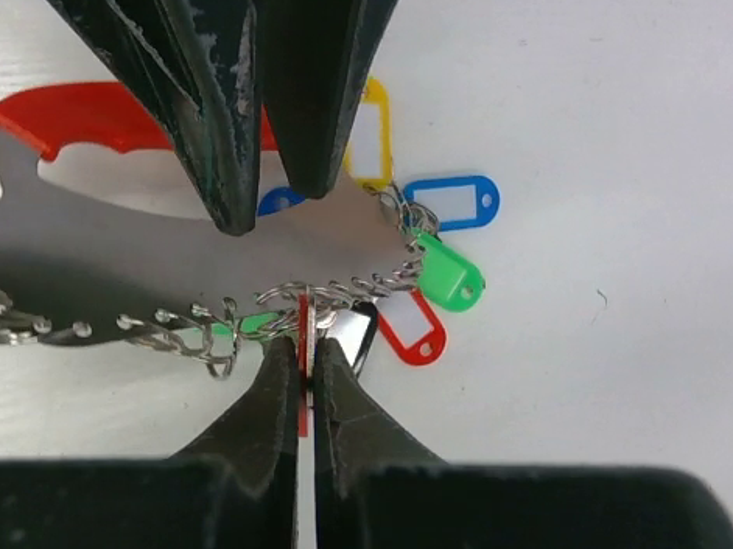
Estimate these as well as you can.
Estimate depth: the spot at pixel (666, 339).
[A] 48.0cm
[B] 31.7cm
B

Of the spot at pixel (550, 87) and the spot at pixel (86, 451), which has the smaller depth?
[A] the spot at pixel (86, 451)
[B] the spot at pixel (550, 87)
A

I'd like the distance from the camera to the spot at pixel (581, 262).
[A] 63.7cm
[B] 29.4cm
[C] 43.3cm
B

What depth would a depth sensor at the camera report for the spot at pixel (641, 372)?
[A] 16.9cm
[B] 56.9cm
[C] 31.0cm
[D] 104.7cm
C

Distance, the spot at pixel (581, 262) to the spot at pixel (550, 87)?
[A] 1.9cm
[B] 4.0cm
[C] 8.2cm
C

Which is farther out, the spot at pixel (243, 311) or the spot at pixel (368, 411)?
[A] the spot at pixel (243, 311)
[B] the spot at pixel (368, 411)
A

